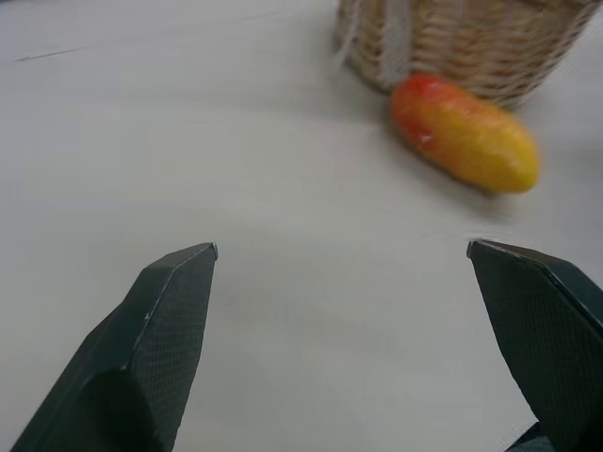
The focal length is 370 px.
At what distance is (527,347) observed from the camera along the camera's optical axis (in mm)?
74

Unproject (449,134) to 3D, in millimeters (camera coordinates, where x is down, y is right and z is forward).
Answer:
(-61, 96, 239)

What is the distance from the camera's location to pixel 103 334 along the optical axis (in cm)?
6.0

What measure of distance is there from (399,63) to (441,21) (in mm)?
41

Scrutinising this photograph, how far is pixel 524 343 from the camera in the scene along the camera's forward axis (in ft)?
0.248

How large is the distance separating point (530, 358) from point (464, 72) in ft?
0.797

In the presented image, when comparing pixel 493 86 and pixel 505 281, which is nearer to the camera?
pixel 505 281

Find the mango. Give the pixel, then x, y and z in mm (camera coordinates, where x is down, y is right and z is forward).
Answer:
[464,135], at (-59, 104, 235)

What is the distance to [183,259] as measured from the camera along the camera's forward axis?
0.264ft

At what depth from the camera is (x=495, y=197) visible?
26.1 centimetres

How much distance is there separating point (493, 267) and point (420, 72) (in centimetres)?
22.8

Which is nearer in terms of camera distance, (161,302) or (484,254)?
(161,302)

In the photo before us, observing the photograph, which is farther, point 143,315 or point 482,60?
point 482,60

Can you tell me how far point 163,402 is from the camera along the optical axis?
0.209 feet

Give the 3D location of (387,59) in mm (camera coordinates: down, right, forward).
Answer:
(-128, 66, 282)

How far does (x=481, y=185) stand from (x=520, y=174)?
0.023 m

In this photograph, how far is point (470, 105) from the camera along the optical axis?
0.245m

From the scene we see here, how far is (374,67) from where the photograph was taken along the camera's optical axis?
0.963 feet
